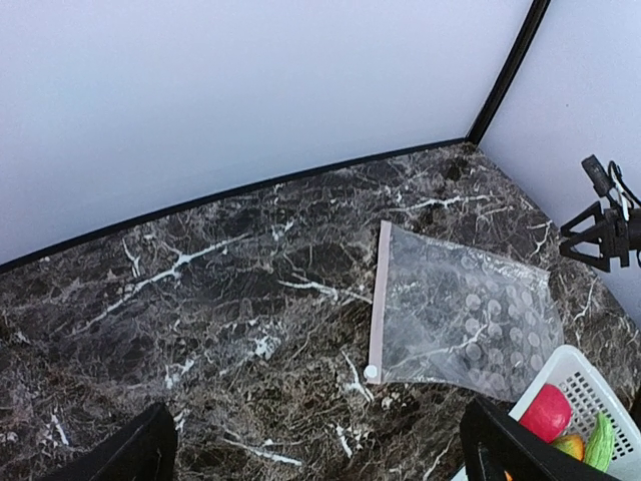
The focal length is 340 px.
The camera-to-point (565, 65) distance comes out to 57.1 cm.
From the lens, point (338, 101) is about 53.9 cm away.
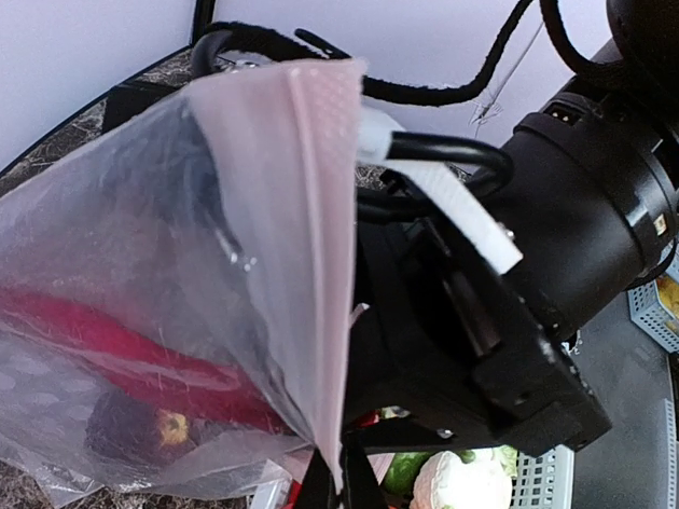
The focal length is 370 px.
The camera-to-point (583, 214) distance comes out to 7.2 cm.
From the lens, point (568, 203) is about 7.4 cm away.
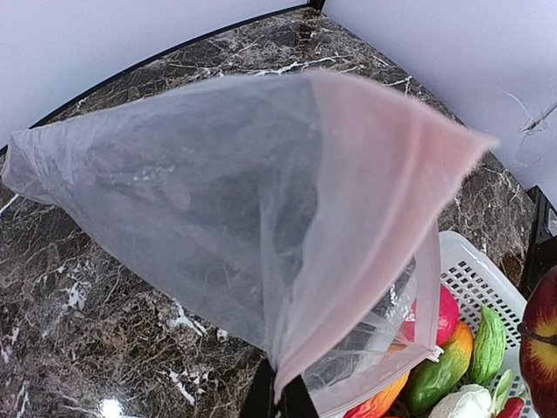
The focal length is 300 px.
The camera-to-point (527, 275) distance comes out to 41.1 cm.
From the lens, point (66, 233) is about 27.5 cm away.
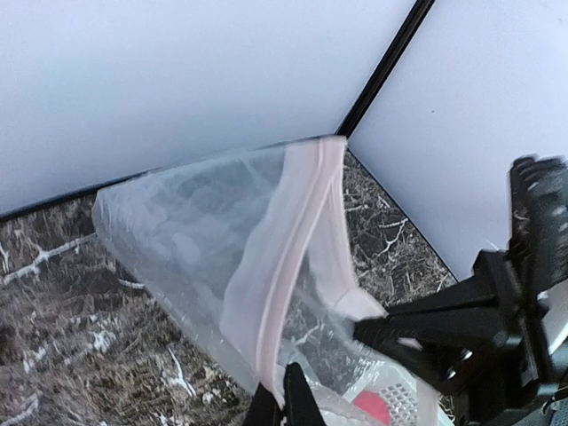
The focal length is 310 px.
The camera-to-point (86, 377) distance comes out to 29.7 cm.
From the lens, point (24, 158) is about 34.8 cm away.
